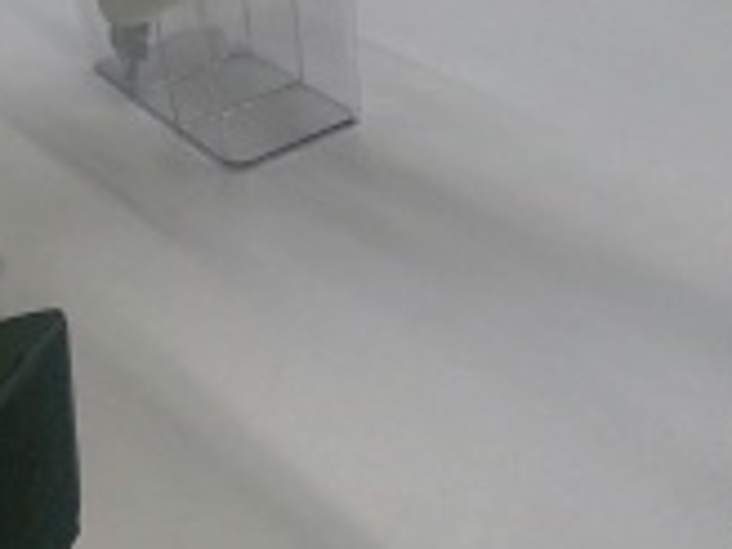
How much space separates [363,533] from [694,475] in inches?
3.05

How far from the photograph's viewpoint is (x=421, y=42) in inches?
16.95

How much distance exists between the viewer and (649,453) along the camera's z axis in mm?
232

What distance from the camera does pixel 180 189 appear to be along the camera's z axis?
341mm

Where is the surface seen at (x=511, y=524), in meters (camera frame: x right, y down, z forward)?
(0.032, 0.056, 0.217)

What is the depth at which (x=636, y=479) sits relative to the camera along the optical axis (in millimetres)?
226

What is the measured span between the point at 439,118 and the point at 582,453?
6.92 inches

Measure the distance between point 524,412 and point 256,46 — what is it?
0.16 m

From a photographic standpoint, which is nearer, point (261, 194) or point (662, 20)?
point (261, 194)

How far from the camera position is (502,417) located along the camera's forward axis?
0.801ft

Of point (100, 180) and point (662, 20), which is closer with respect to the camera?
point (100, 180)

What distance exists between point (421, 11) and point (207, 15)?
0.557 feet

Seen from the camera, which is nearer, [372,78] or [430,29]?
[372,78]

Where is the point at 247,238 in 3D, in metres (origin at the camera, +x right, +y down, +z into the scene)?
(-0.039, -0.011, 0.315)

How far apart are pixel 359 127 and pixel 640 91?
11.0 cm

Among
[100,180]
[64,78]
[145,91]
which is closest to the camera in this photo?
[100,180]

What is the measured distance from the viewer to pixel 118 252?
0.31 meters

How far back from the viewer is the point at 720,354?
259 millimetres

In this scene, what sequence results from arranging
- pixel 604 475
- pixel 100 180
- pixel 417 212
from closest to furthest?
1. pixel 604 475
2. pixel 417 212
3. pixel 100 180

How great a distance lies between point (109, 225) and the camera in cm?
32.5

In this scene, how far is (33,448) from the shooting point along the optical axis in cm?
8.5

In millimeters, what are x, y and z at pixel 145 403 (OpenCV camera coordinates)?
(-59, 34, 254)

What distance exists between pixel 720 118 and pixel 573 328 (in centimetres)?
13.8
